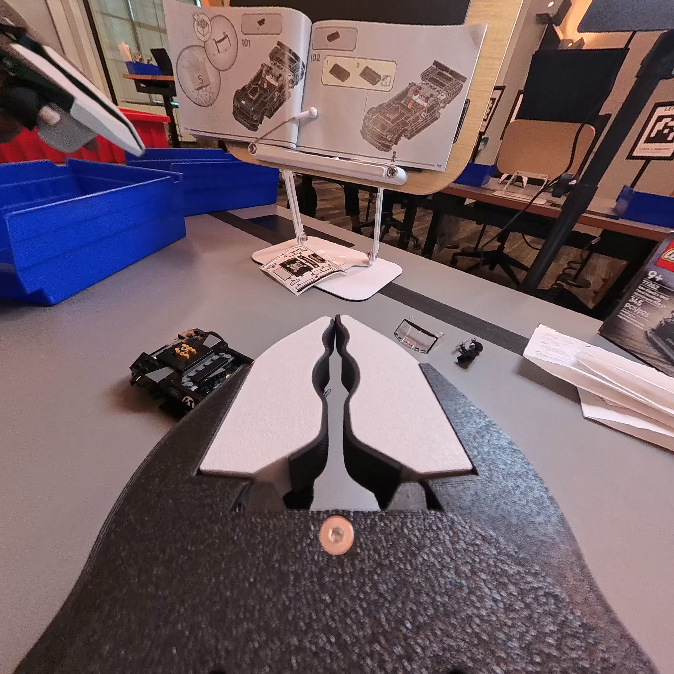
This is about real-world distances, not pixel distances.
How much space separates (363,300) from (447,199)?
141.4cm

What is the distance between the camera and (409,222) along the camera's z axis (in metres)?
2.016

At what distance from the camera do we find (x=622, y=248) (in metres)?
1.158

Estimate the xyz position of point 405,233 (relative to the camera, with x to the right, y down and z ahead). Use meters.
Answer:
(0.500, -0.751, 2.061)

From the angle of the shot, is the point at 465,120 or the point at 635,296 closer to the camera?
the point at 465,120

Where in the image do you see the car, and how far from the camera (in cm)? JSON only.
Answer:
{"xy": [186, 368], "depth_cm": 22.8}

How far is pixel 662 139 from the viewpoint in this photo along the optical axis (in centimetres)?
175.4

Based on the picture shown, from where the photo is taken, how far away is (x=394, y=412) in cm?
7.8

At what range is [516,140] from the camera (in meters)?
1.309

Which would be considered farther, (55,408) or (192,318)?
(192,318)

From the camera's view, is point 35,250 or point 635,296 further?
point 635,296

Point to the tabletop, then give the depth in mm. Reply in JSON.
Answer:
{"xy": [91, 455], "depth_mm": 195}

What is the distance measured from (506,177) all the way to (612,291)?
87.3cm

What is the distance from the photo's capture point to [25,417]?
0.213 metres

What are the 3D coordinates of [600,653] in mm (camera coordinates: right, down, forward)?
(36, 43, 38)

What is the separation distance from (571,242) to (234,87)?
1.494 m

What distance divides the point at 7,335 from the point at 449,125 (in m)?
0.499

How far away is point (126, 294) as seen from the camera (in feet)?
1.171

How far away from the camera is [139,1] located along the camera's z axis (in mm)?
4615
